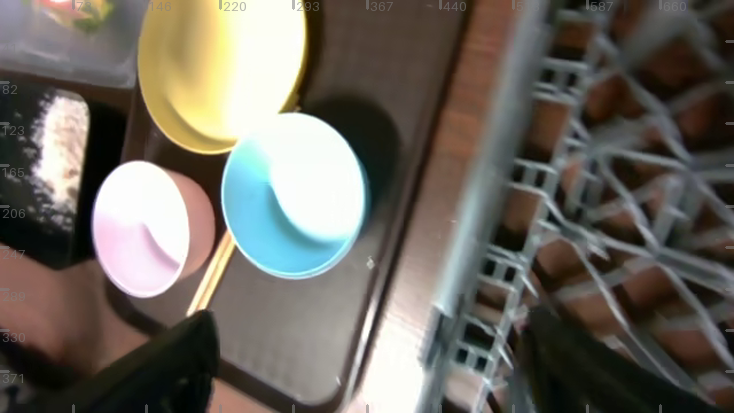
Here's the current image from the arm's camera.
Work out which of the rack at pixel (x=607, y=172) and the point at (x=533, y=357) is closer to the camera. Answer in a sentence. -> Of the rack at pixel (x=607, y=172) and the point at (x=533, y=357), the camera is closer to the point at (x=533, y=357).
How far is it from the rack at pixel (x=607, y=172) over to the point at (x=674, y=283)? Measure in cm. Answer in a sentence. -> The estimated distance from the point at (x=674, y=283) to the rack at pixel (x=607, y=172) is 7.6 centimetres.
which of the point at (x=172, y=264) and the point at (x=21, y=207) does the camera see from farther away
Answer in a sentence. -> Seen from the camera, of the point at (x=172, y=264) and the point at (x=21, y=207) the further one is the point at (x=21, y=207).
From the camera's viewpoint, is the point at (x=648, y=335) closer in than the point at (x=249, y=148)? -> yes
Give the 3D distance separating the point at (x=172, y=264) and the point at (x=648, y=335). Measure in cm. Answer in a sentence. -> The estimated distance from the point at (x=648, y=335) to the point at (x=172, y=264) is 39.5 centimetres.
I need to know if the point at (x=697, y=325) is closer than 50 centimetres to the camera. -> yes
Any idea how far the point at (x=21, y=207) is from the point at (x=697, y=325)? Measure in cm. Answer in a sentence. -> In the real scene, the point at (x=21, y=207) and the point at (x=697, y=325) are separated by 67.7 centimetres, point to point.
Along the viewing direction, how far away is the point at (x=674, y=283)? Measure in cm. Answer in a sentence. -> Looking through the camera, the point at (x=674, y=283) is about 21.8 centimetres away.
